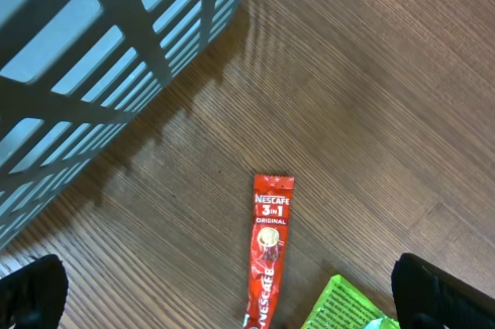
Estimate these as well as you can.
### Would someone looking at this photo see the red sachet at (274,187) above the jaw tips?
Yes.

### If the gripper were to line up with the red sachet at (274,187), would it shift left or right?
Should be right.

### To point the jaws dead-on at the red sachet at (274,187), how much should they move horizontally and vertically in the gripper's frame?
Move the gripper 3.7 cm right and 7.7 cm down.

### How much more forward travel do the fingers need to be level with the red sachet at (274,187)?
17.4 cm or so.

